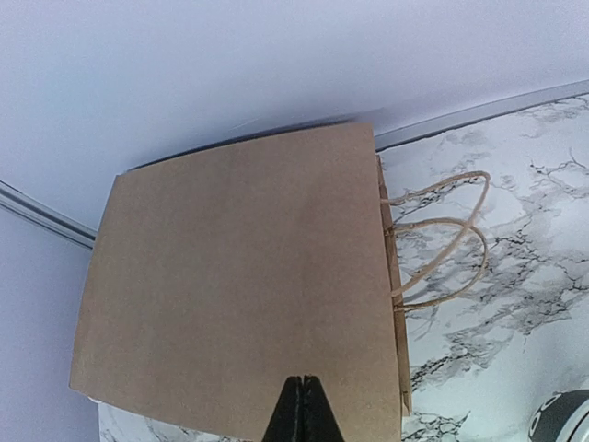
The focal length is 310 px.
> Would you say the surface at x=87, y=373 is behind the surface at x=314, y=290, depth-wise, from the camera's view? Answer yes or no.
Yes.
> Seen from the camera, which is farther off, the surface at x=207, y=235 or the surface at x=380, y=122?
surface at x=380, y=122
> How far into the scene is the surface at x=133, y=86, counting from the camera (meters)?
0.262
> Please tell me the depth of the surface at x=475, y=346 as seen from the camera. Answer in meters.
0.219
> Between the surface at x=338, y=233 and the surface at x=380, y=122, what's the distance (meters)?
0.194
